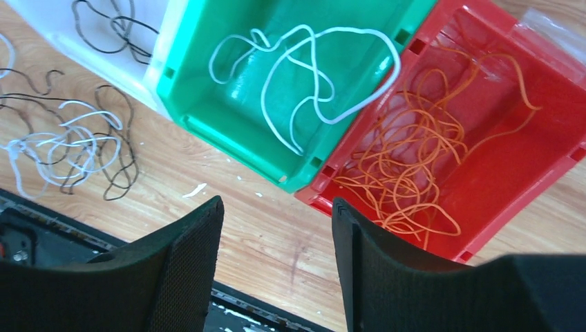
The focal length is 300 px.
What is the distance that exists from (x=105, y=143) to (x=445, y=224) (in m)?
0.338

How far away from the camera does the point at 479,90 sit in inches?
9.07

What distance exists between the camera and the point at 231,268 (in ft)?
1.150

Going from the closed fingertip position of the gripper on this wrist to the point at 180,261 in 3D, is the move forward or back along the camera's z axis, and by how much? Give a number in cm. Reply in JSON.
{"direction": "back", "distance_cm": 6.1}

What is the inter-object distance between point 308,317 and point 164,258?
0.328 m

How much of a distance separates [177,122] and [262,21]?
0.353ft

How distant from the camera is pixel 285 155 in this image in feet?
0.852

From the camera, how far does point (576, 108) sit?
0.164 m

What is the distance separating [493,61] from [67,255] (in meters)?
0.521

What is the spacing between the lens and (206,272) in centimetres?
11.4

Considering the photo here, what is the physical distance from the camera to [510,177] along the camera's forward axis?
0.642ft

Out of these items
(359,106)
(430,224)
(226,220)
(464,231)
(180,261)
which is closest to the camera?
(180,261)

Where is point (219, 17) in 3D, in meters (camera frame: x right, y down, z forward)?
(-0.046, -0.095, 0.192)

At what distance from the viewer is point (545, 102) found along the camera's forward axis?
0.574ft

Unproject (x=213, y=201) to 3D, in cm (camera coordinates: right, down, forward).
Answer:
(-3.4, 1.7, 13.3)

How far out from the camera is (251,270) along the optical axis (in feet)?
1.137

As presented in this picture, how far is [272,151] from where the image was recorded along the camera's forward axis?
25.6cm

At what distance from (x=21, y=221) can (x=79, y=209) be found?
0.333 feet

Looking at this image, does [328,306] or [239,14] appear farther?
[328,306]

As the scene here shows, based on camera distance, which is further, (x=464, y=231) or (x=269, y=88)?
(x=269, y=88)

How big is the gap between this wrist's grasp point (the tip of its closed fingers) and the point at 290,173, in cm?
9.5

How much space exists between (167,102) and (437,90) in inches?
8.09

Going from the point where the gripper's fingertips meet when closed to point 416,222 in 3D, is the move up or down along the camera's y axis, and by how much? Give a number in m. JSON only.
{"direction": "down", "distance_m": 0.028}

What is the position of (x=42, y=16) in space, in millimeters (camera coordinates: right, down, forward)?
(-182, -108, 217)

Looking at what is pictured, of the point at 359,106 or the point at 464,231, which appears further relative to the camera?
the point at 464,231

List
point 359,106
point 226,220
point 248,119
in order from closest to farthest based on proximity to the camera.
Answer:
point 359,106, point 248,119, point 226,220

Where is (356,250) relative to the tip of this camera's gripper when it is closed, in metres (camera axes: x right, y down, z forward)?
(0.027, 0.008, -0.056)
